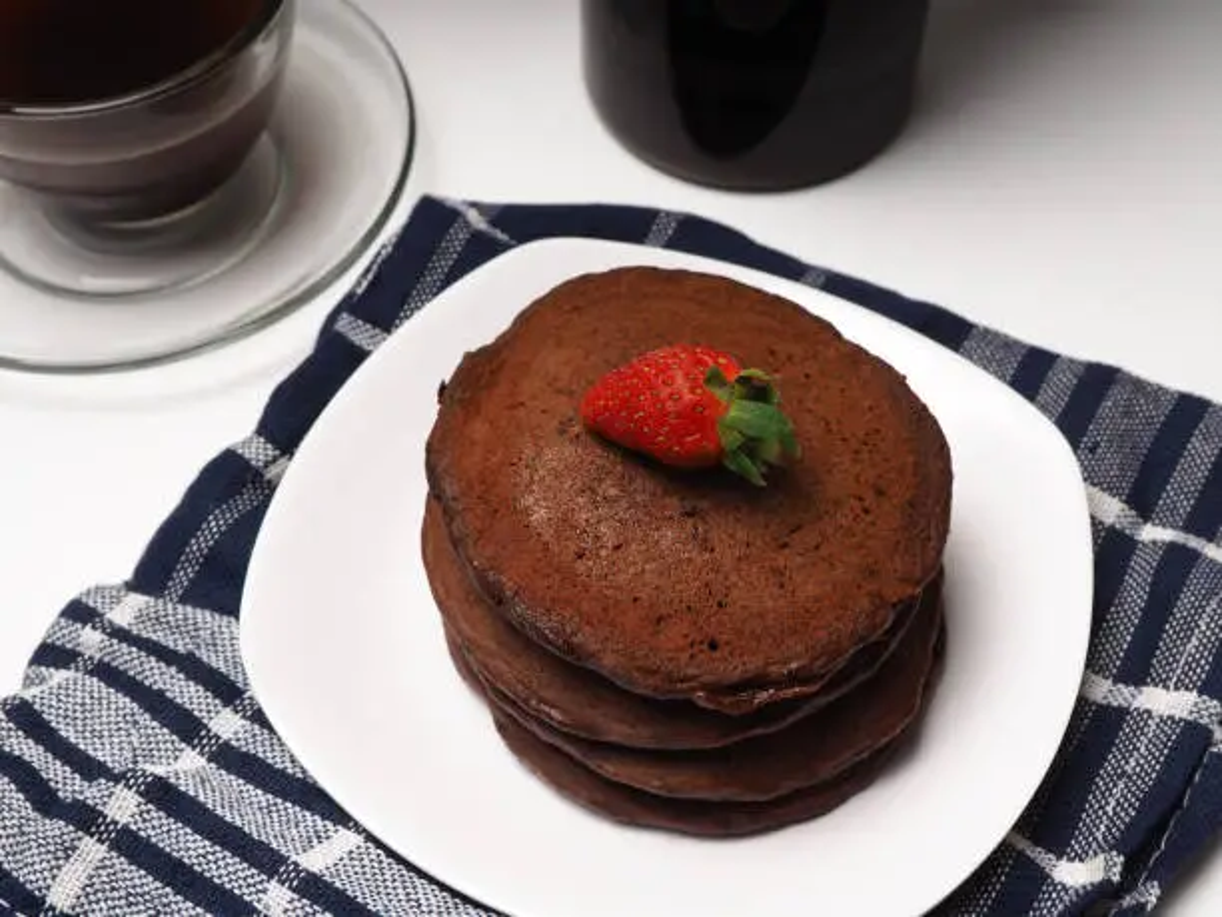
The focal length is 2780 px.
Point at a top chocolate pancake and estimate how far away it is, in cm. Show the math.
Position in the image: (689, 532)
Opposite edges: (430, 436), (941, 552)
Span in pixels = sqrt((941 - 430)^2 + (552 - 436)^2) = 524 px
Physical span: about 10.6 cm
Depth = focal length * physical span / span in pixels = 2780 * 10.6 / 524 = 56.2 cm
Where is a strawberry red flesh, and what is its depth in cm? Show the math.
Position in the image: (691, 412)
Opposite edges: (588, 392), (791, 430)
Span in pixels = sqrt((791 - 588)^2 + (430 - 392)^2) = 207 px
Physical span: about 4.1 cm
Depth = focal length * physical span / span in pixels = 2780 * 4.1 / 207 = 55.1 cm
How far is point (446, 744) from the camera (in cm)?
58.5
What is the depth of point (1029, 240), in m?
0.719
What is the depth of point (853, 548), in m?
0.559
